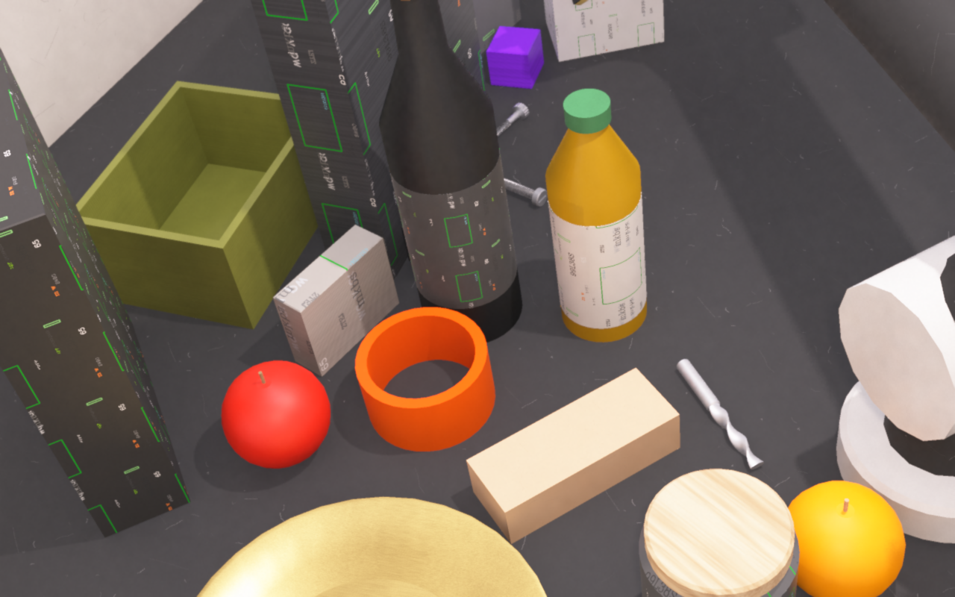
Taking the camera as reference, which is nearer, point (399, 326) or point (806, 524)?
point (806, 524)

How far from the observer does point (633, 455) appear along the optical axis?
2.720ft

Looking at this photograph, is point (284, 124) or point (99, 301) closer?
point (99, 301)

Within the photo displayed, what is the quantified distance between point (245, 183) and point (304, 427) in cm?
32.8

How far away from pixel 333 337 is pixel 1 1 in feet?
1.500

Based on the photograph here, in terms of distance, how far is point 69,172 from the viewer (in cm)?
115.1

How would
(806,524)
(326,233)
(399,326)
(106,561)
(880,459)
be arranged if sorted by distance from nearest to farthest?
1. (806,524)
2. (880,459)
3. (106,561)
4. (399,326)
5. (326,233)

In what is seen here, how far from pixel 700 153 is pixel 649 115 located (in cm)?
6.8

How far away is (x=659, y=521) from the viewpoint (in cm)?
69.3

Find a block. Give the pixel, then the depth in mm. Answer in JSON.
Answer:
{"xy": [515, 57], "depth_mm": 1126}

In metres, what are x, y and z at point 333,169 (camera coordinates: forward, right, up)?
(0.932, -0.106, 0.094)

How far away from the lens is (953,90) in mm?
647

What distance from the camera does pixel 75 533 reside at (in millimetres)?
869

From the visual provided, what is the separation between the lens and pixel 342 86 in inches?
34.10

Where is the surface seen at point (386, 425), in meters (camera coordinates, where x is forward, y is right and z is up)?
(0.873, -0.063, -0.087)

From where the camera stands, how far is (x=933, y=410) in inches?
27.43

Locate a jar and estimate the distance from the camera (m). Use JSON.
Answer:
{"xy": [718, 539], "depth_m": 0.681}

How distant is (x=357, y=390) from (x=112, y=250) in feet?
0.731

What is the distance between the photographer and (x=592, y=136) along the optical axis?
81.3cm
